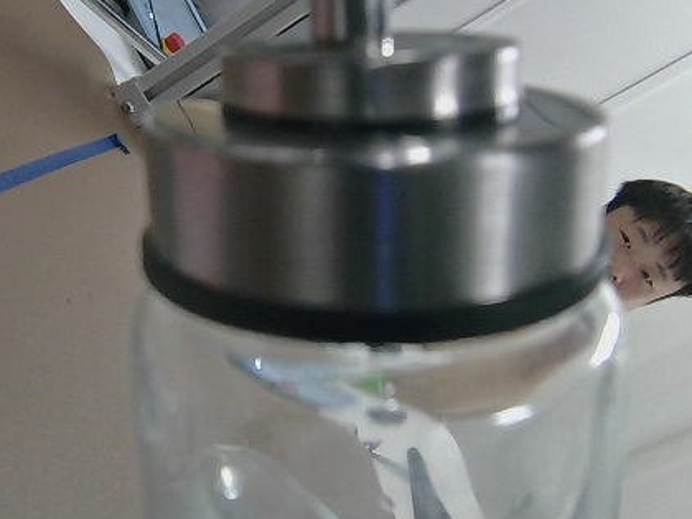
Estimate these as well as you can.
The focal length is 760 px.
### Is the spot at 43,257 further back in the scene than the spot at 17,30? Yes or no?
No.

### Is the spot at 102,513 further back in the scene than the spot at 116,117? Yes or no?
No.

### Is the spot at 86,216 further back in the scene than the spot at 117,17? Yes or no?
No.

### Find the distance between the spot at 43,257 and the spot at 117,17. In cm, please.
Approx. 51.3 centimeters.

### Determine the distance from the spot at 102,513 to the spot at 86,216. In cm, please.
Approx. 18.4 centimeters.

### Depth to the spot at 32,119, please. In cm, please.
Approx. 45.5 centimeters.

